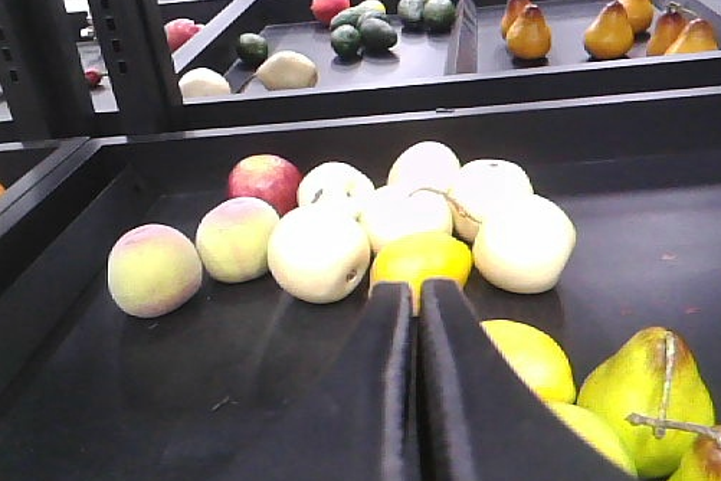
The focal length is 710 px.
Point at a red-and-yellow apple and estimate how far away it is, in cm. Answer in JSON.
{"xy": [156, 264], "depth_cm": 59.3}
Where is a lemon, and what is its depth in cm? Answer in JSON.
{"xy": [533, 353], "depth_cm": 44.0}
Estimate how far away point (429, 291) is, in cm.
11.4
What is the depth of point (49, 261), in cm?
64.5
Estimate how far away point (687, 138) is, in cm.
79.8
